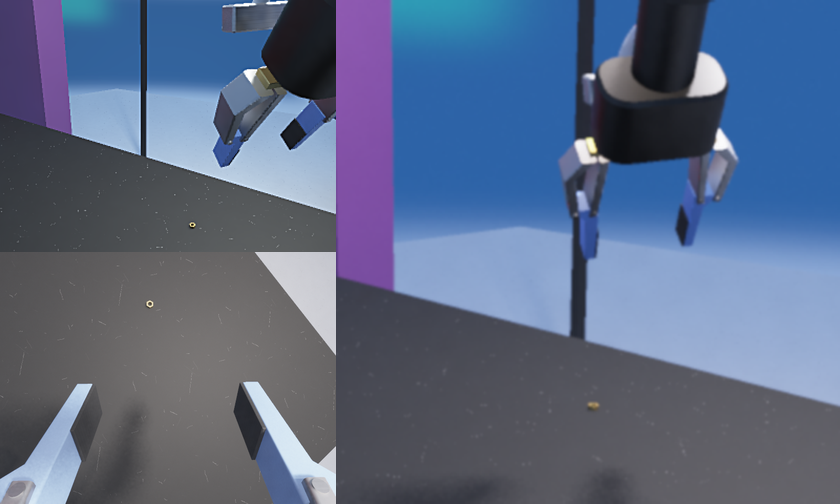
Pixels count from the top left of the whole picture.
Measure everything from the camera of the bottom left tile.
### What distance is the nut at x=150, y=302 from the camera at (cm)? Just the number.
33

### Depth check: is pixel x=97, y=466 in front of pixel x=298, y=335 from the camera's point of view?
Yes.

### Which object lies further away from the lens, pixel x=41, y=422 or pixel x=277, y=335?
pixel x=277, y=335

### Less than 50 centimeters between the lens and pixel x=277, y=334?
Yes.

### Looking at this photo, what's the depth of pixel x=69, y=275 (cm)? Just the number.
32

### Checking: how far is pixel x=161, y=383 from the nut at x=150, y=302 (cm)? Just the number.
13

### Tell me the distance from the viewpoint to pixel x=161, y=383. Give it in cm. Just the number.
33

### Find the real distance, not the image one, between pixel x=277, y=334 and pixel x=41, y=422. Give it in cm. Just the number.
39

